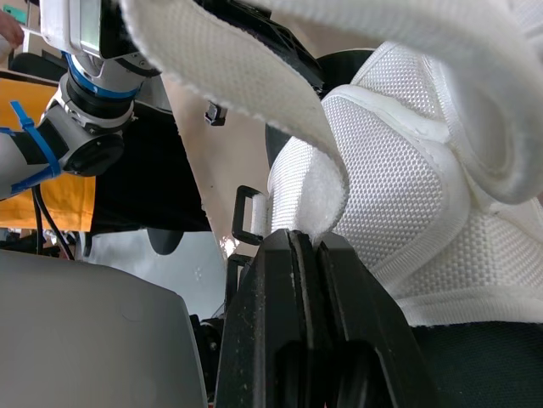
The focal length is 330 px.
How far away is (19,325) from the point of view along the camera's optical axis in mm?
244

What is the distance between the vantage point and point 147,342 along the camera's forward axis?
0.280 m

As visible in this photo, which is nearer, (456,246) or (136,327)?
(456,246)

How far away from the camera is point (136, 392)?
25.2 centimetres

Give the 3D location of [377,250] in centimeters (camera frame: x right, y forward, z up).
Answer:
(3.1, 9.8, -1.3)

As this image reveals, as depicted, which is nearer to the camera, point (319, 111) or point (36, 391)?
point (319, 111)

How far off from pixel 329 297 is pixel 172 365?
26.2cm

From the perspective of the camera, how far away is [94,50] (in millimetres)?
153

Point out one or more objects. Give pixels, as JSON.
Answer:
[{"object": "strap", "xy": [254, 94]}]

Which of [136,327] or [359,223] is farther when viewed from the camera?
[136,327]

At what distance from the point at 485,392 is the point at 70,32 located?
0.690ft

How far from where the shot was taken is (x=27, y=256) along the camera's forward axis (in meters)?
0.282

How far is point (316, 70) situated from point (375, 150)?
61 millimetres

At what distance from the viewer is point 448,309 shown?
3.43 inches

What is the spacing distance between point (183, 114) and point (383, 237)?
0.316m

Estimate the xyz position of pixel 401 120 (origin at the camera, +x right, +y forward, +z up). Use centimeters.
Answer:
(4.0, 10.3, 2.7)

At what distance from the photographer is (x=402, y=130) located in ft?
0.328

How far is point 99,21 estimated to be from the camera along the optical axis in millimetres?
146
